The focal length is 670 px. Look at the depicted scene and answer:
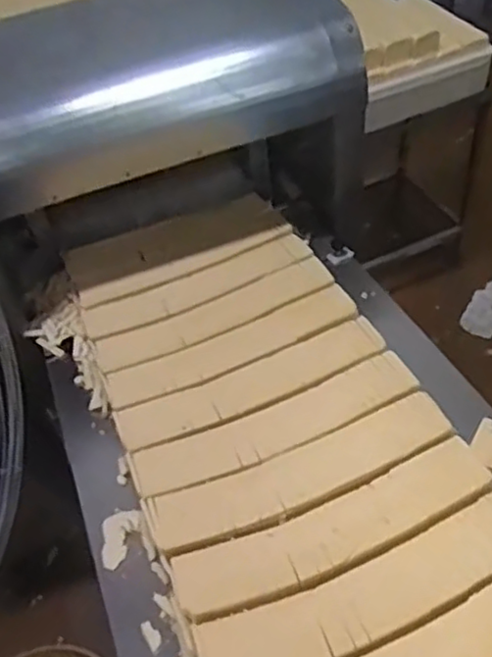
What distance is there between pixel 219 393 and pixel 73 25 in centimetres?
70.2

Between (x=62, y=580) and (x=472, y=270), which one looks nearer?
(x=62, y=580)

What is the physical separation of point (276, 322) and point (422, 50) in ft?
3.92

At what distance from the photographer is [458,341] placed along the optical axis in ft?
7.26

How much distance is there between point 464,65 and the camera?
6.249 feet

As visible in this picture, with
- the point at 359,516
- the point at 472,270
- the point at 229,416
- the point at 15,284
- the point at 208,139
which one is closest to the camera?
the point at 359,516

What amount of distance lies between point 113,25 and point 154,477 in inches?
33.04

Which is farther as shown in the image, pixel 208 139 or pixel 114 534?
pixel 208 139

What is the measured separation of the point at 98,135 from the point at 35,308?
1.160 feet

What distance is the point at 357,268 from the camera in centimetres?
116.1

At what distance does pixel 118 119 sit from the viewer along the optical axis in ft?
3.38

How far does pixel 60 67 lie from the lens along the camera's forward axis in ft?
4.01

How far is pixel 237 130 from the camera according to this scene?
1.10 m

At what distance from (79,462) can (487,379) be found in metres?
1.53

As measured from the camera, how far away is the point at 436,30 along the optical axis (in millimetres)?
1844

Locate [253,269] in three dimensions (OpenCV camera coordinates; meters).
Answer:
(0.013, -0.093, 1.125)

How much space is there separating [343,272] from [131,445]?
49.8cm

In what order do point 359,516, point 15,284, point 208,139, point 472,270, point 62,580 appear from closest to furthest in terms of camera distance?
point 359,516 < point 208,139 < point 15,284 < point 62,580 < point 472,270

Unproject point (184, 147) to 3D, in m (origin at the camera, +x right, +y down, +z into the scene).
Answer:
(-0.091, -0.267, 1.067)

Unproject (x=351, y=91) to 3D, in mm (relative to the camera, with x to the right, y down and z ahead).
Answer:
(166, -362, 1103)

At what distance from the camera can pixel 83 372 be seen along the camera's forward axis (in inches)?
41.57

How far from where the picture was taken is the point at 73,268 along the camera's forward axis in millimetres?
1194

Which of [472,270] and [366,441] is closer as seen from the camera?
[366,441]
